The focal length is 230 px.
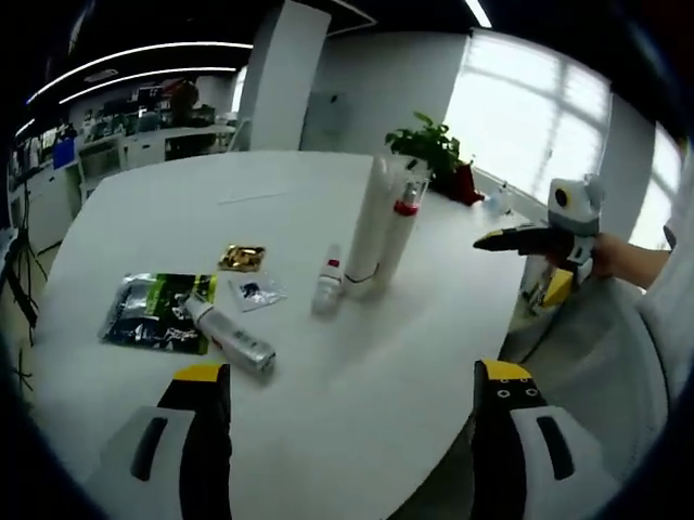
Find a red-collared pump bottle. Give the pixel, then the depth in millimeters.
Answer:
(397, 234), 280 millimeters

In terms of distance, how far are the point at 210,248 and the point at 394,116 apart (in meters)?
2.833

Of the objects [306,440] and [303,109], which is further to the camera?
[303,109]

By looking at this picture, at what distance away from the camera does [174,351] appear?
17.0 centimetres

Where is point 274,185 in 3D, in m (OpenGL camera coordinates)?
(-0.216, 0.208, -0.599)

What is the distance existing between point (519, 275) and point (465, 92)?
93.37 inches

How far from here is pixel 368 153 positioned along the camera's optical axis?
2.835 meters

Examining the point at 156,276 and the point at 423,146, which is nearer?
the point at 156,276

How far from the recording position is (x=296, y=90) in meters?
2.286

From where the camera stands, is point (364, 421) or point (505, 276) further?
point (505, 276)

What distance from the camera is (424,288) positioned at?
0.361m

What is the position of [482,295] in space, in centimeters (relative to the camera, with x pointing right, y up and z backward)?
(24.7, -6.7, -38.1)

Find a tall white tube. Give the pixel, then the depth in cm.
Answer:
(362, 231), 24.7 cm

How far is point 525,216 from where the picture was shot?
5.748 ft

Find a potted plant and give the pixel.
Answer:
(433, 155)

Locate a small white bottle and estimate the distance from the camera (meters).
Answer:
(326, 281), 0.280 meters

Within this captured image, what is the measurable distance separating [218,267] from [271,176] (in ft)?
1.560

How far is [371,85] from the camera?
2.406m

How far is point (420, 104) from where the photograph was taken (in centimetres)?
214.7

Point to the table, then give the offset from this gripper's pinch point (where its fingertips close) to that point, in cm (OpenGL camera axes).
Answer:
[324,359], offset (-2.5, -5.2, -9.6)

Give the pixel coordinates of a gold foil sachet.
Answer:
(241, 259)

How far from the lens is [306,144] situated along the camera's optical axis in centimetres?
345.0

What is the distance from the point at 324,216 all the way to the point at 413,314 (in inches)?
11.73
